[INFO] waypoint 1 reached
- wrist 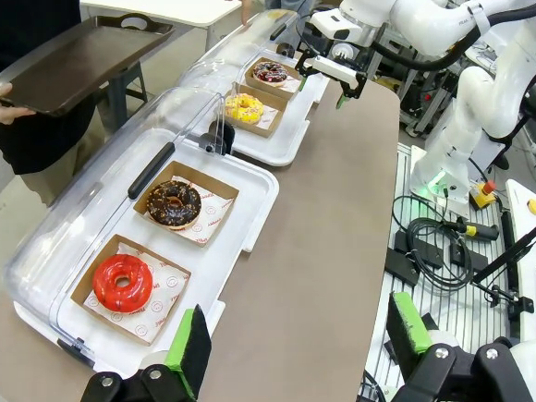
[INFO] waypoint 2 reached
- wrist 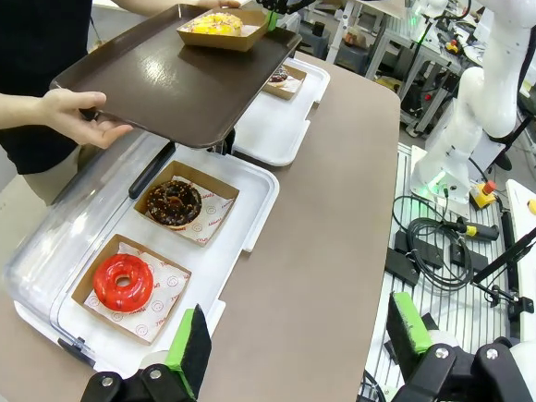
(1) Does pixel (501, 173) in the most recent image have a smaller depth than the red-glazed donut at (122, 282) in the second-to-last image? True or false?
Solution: false
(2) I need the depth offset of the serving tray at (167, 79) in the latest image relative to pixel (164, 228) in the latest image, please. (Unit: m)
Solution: -0.072
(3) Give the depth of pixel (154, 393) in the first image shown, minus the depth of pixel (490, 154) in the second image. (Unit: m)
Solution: -1.878
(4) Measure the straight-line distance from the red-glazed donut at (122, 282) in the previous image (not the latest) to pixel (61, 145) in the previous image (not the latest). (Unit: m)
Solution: 0.419
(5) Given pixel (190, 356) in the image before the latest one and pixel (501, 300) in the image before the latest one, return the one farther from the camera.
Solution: pixel (501, 300) in the image before the latest one
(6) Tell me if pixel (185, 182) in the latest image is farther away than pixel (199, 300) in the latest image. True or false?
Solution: true
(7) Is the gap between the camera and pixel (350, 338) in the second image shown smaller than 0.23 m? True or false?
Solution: false
